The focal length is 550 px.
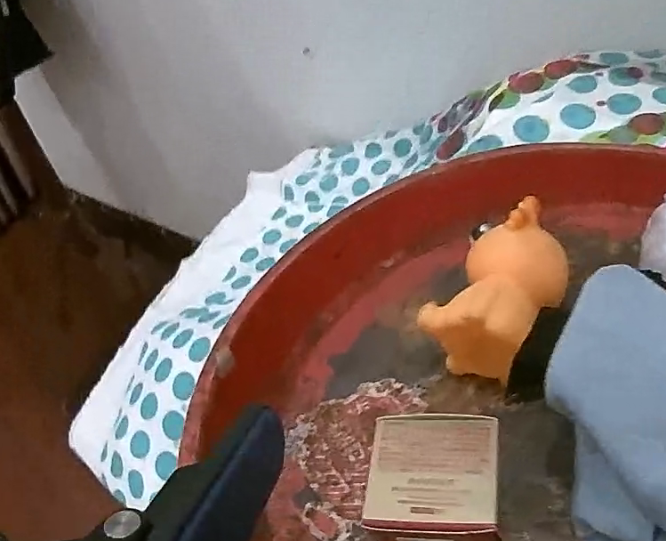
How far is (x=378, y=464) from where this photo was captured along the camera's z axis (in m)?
0.177

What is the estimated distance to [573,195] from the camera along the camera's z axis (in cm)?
29.7

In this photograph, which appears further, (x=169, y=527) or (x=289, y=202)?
(x=289, y=202)

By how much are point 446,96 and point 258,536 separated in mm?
496

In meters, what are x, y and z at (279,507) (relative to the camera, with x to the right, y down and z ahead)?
(-0.028, 0.102, 0.225)

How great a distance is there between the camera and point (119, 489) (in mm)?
445

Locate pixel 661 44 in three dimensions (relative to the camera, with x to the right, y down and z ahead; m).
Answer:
(0.267, -0.195, 0.372)

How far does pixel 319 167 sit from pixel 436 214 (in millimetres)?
422

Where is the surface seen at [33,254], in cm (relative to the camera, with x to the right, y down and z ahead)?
(-125.2, -5.7, 201.2)

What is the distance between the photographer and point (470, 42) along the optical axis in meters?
0.505

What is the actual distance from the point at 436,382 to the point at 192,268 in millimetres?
451

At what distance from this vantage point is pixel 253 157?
3.066 ft

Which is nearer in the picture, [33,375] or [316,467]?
[316,467]

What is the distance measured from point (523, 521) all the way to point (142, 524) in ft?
0.525

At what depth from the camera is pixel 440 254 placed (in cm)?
30.8

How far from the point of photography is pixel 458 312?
21.7 centimetres

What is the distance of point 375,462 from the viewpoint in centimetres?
17.8

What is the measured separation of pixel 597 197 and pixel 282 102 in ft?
1.883

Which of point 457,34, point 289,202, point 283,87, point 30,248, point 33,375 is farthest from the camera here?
point 30,248

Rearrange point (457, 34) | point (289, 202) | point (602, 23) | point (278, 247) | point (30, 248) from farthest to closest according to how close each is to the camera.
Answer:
point (30, 248), point (289, 202), point (278, 247), point (457, 34), point (602, 23)

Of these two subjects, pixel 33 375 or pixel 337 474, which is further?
pixel 33 375

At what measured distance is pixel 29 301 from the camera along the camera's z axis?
5.783 feet

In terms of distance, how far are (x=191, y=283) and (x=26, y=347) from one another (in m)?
1.308
